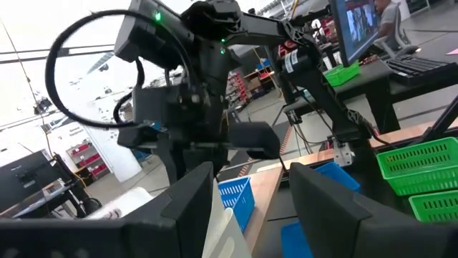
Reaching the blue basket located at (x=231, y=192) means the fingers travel 0.01 m to the left, 0.23 m down and 0.32 m forward.
